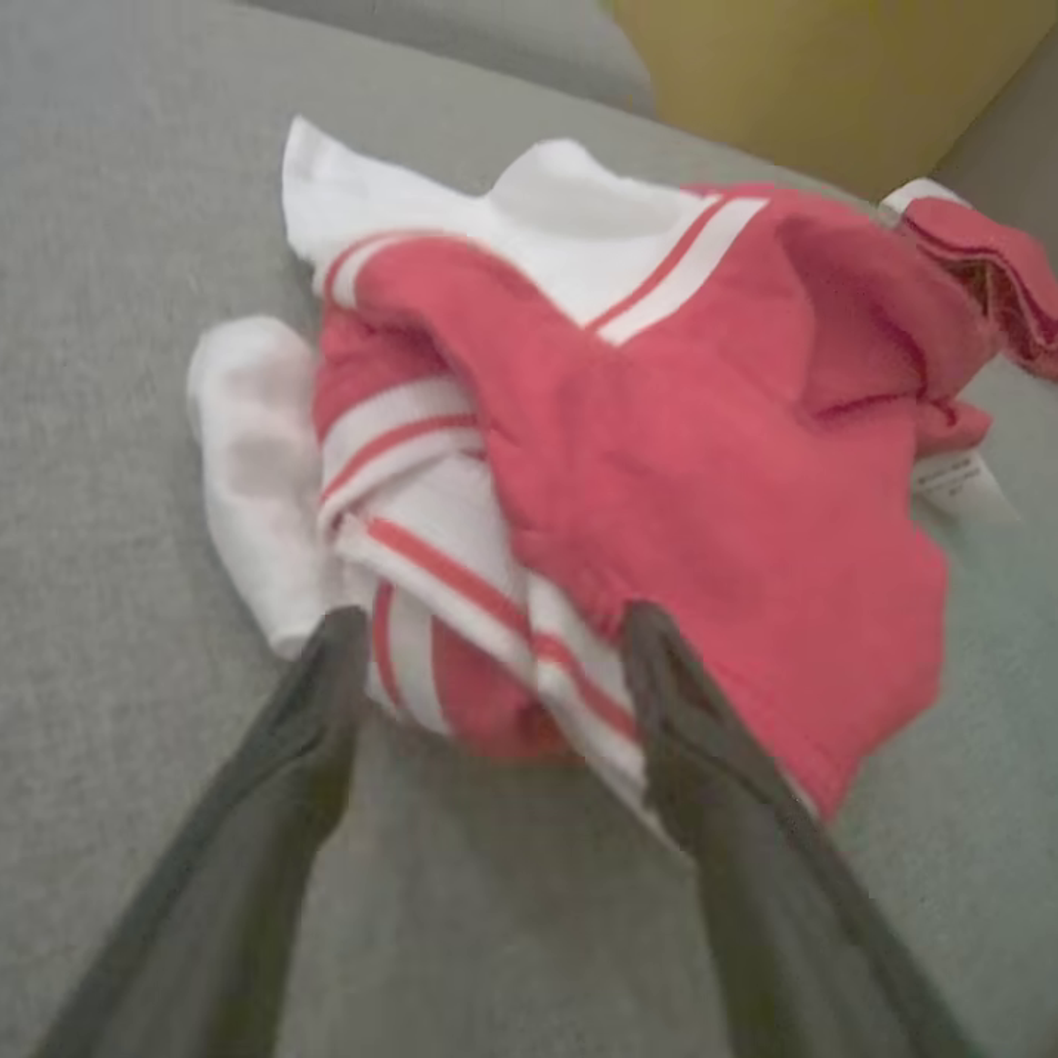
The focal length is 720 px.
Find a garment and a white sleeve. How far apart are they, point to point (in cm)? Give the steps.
Garment: at (618, 404), depth ≈ 11.4 cm
White sleeve: at (250, 367), depth ≈ 12.7 cm
Gap in the image plane ≈ 6.3 cm
Depth gap = 12.7 − 11.4 = 1.3 cm
Distance = √(gap in the image plane² + depth gap²) = √(6.3² + 1.3²) = 6.4 cm
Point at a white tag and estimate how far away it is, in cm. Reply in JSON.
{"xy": [953, 478], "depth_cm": 24.7}
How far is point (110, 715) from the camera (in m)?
0.112
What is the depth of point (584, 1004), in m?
0.125
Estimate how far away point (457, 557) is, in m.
0.109
